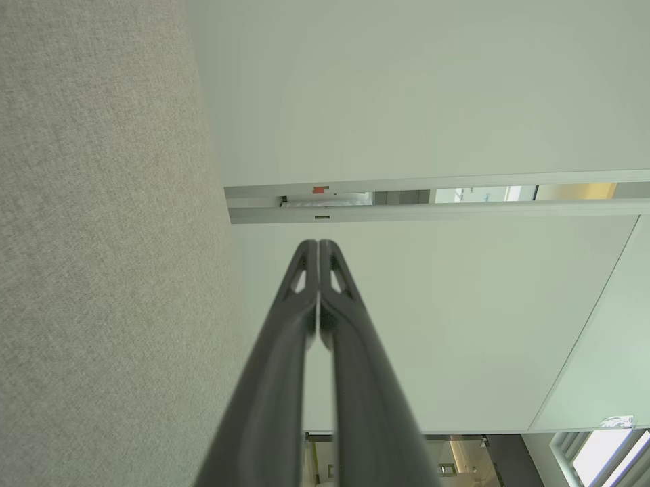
Pixel (x=522, y=241) vs pixel (x=619, y=70): how much deeper into the scene is the first? Roughly is fine.
Answer:
Just about 16 cm.
which one closer to camera, pixel (x=336, y=109) or pixel (x=519, y=264)?
Answer:
I'd say pixel (x=336, y=109).
In terms of depth, which comes first from the camera: pixel (x=537, y=133) or pixel (x=442, y=343)?
Answer:
Pretty sure it's pixel (x=537, y=133).
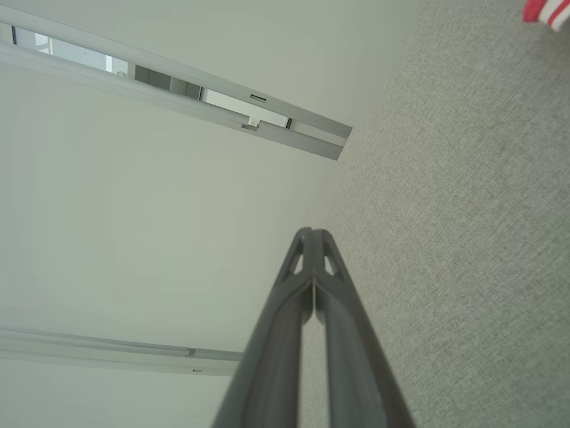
Pixel (x=214, y=227) vs pixel (x=277, y=63): how much deeper into the scene is the first? Roughly is fine.
Answer:
Just about 25 cm.
which one closer to camera, pixel (x=65, y=268) or pixel (x=412, y=367)?
Answer:
I'd say pixel (x=412, y=367).
In terms of depth, which comes first from the camera: pixel (x=389, y=125) or pixel (x=19, y=167)?
Answer:
Pretty sure it's pixel (x=389, y=125).
